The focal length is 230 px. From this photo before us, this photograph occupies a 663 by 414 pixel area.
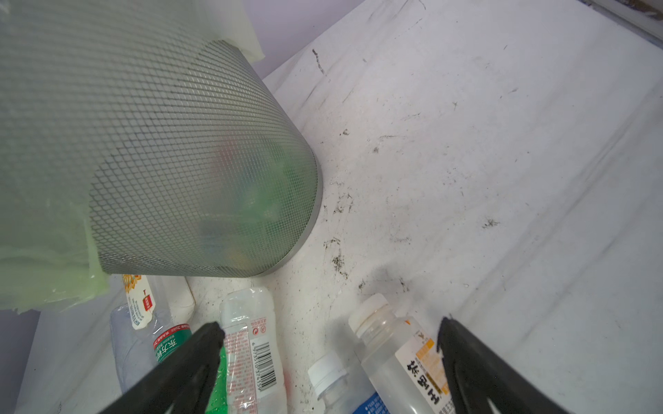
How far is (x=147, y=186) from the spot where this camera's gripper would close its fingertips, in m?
0.13

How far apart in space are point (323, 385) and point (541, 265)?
20.5 centimetres

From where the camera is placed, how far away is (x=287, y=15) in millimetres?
418

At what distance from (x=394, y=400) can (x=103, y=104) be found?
0.776ft

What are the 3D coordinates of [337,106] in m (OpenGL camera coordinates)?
(0.015, 0.134, -0.351)

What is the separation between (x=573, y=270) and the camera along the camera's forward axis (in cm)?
18.4

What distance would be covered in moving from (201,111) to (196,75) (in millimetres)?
19

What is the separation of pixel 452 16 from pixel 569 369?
1.235 feet

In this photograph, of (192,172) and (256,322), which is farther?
(256,322)

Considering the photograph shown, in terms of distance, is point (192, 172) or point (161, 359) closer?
point (192, 172)

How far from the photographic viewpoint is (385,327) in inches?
7.36

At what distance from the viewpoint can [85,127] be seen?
10.1 centimetres

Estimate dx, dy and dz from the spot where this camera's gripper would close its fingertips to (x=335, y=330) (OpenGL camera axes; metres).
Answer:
(0.008, -0.077, -0.153)

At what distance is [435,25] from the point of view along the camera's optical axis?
322mm

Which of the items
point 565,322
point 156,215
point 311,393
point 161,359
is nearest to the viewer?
point 156,215

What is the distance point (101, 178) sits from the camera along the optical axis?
11.6cm

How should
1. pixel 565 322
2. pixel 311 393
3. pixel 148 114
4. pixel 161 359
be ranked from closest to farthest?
pixel 148 114
pixel 565 322
pixel 311 393
pixel 161 359

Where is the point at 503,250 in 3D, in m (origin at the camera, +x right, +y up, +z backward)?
(0.158, -0.040, -0.208)

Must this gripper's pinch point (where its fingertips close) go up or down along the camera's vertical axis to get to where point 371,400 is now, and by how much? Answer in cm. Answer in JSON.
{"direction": "down", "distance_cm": 9.1}

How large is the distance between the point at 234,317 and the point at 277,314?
61 mm

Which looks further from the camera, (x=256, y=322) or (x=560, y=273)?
(x=256, y=322)

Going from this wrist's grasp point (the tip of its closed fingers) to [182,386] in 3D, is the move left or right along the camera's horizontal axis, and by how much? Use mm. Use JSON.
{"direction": "left", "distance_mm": 47}

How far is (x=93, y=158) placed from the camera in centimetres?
10.9

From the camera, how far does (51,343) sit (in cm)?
48.7

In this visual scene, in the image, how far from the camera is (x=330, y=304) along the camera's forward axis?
10.21 inches

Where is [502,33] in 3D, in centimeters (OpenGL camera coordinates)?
(20.8, 18.7, -27.6)

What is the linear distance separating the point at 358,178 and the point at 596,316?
22.9cm
